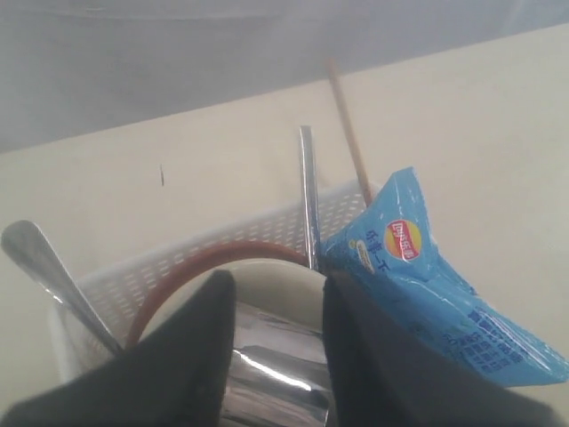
The distance between the lens and point [190, 227] is 37.0 cm.
Depth-wise, of point [481, 320] and point [185, 309], the nearer is point [185, 309].
Of point [131, 369] and point [420, 84], the one nearer the lens is point [131, 369].
As the crow flies, point [420, 84] to point [157, 15] is 39.2 cm.
Checking point [157, 15] against point [462, 395], the farther from the camera turns out to be point [157, 15].
The vector from point [462, 395] to point [190, 227] has a length of 32.5 cm.
The 3D distance between point [131, 369] and point [185, 309] comes to 2.5 cm.
